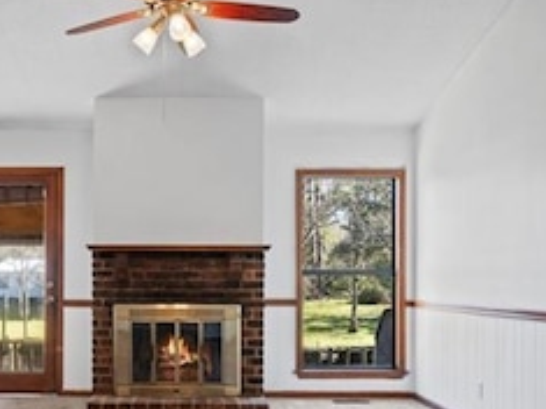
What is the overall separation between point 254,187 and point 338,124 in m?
1.20

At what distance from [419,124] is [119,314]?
3155 millimetres

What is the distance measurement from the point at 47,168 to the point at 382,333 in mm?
3443

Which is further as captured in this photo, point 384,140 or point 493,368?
point 384,140

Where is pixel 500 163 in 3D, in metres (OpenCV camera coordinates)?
(1.44, -0.23, 5.03)

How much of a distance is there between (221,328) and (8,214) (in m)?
2.38

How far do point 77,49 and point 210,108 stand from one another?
1.22 m

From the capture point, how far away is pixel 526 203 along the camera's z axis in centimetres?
459

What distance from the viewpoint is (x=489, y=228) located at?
5162 mm

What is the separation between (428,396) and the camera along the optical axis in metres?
6.24

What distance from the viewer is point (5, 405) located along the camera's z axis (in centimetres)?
576

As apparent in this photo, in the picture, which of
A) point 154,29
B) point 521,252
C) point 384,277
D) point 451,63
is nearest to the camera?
point 154,29

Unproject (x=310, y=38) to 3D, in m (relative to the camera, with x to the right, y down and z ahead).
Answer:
(0.23, -1.12, 5.36)

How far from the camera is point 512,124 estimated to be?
487 centimetres

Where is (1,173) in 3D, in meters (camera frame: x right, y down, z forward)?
(-2.50, -0.29, 6.60)

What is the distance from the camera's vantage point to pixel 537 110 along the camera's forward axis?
4518 millimetres

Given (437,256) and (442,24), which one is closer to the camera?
(442,24)

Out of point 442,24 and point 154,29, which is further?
point 442,24

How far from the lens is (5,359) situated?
21.2ft

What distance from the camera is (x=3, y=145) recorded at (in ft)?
21.8

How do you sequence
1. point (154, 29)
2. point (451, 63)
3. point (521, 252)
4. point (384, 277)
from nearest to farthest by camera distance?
point (154, 29), point (521, 252), point (451, 63), point (384, 277)

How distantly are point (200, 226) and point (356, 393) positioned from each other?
7.08 ft

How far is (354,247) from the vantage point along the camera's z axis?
274 inches
